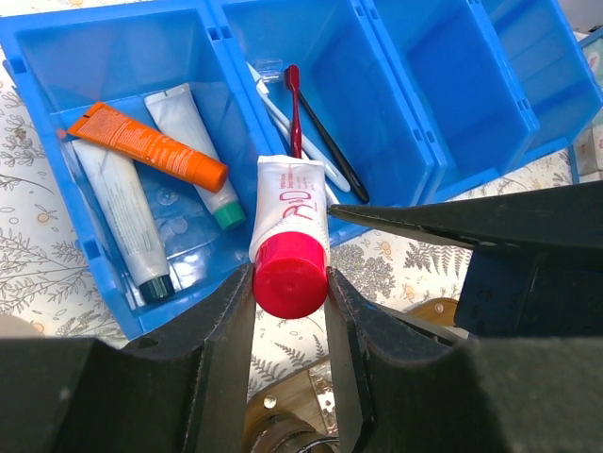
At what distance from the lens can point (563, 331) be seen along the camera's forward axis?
0.401 ft

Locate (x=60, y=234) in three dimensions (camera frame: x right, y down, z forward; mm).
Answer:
(-212, 4, 333)

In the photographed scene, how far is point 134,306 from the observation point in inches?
12.47

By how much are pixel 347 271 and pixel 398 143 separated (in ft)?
0.491

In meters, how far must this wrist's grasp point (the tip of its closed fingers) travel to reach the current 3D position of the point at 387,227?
0.051

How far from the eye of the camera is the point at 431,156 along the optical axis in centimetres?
35.1

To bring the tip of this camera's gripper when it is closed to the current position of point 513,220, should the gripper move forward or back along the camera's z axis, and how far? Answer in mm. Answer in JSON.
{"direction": "back", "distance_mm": 24}

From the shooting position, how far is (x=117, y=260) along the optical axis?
319 mm

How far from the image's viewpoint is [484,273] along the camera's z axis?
169 mm

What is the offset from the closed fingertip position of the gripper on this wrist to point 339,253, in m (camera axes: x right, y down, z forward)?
(0.053, 0.009, 0.274)

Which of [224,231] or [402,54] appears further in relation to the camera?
[402,54]

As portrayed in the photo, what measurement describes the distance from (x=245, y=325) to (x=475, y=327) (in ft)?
0.418

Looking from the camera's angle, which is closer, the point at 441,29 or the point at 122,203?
the point at 122,203

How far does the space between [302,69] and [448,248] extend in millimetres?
290

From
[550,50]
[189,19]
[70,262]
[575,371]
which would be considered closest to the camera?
[575,371]

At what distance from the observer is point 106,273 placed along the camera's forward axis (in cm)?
23.9

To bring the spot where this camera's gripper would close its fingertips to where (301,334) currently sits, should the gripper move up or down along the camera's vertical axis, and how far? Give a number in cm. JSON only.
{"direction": "down", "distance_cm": 9.2}

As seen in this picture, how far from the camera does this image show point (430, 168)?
351 mm

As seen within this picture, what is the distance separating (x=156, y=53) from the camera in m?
0.328

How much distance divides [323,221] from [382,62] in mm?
262

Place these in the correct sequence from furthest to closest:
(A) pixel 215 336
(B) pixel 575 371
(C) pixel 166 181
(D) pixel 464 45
(D) pixel 464 45 > (C) pixel 166 181 > (A) pixel 215 336 > (B) pixel 575 371

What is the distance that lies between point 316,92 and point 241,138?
18.0 centimetres

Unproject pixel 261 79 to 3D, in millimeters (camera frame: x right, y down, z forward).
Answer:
(-36, -166, 409)

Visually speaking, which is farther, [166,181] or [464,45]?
[464,45]

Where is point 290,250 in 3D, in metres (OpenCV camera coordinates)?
(-0.001, 0.007, 0.127)

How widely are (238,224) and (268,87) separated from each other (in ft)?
0.550

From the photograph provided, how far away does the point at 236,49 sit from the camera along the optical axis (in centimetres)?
30.2
